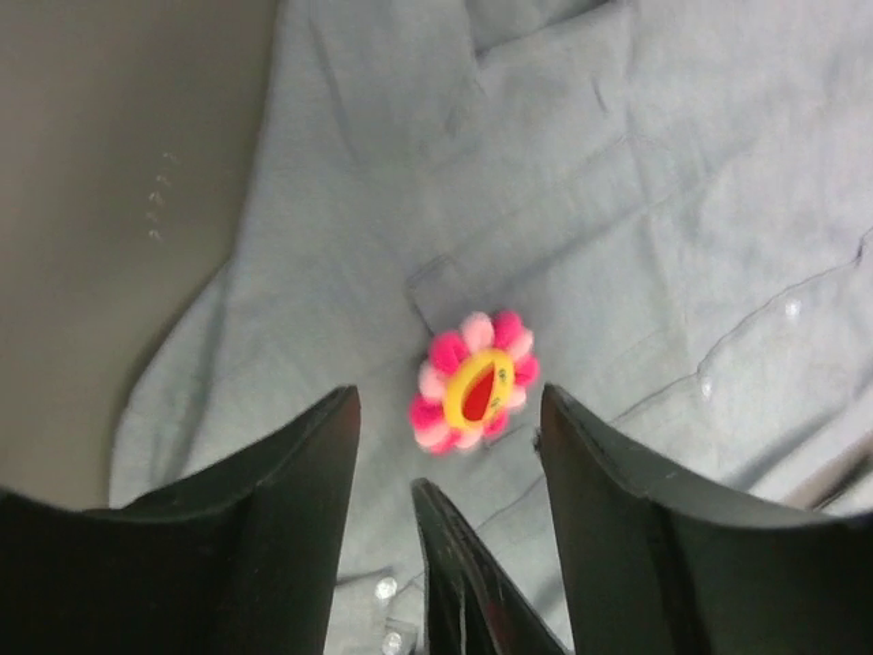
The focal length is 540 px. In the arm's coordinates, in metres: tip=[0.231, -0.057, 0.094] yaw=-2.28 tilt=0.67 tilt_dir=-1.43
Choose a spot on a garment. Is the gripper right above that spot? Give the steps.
Garment: at (641, 178)
Where the gripper would land: (362, 316)
Offset right in the image ≈ 0.142 m
Offset up in the image ≈ 0.043 m
Image right, in the arm's axes = (cos(yaw), sin(yaw)) = (cos(-2.28), sin(-2.28)) = (-0.651, -0.759)
Image up, in the arm's axes = (-sin(yaw), cos(yaw)) = (0.759, -0.651)
Move = offset right · image right + offset up · image up = 0.142 · (-0.651, -0.759) + 0.043 · (0.759, -0.651) = (-0.060, -0.136) m
Goal = tip + move = (0.231, -0.057) + (-0.060, -0.136) = (0.171, -0.193) m
Length of the move = √((-0.060)² + (-0.136)²) = 0.149 m
Lined up (within 0.02 m)? 0.149 ≥ 0.02, so no
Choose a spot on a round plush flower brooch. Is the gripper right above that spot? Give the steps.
Round plush flower brooch: at (480, 369)
Where the gripper would land: (362, 316)
Offset right in the image ≈ 0.049 m
Offset up in the image ≈ -0.031 m
Image right, in the arm's axes = (cos(yaw), sin(yaw)) = (cos(-2.28), sin(-2.28)) = (-0.651, -0.759)
Image up, in the arm's axes = (-sin(yaw), cos(yaw)) = (0.759, -0.651)
Move = offset right · image right + offset up · image up = 0.049 · (-0.651, -0.759) + (-0.031) · (0.759, -0.651) = (-0.055, -0.017) m
Goal = tip + move = (0.231, -0.057) + (-0.055, -0.017) = (0.176, -0.074) m
Length of the move = √((-0.055)² + (-0.017)²) = 0.058 m
Lined up (within 0.02 m)? 0.058 ≥ 0.02, so no
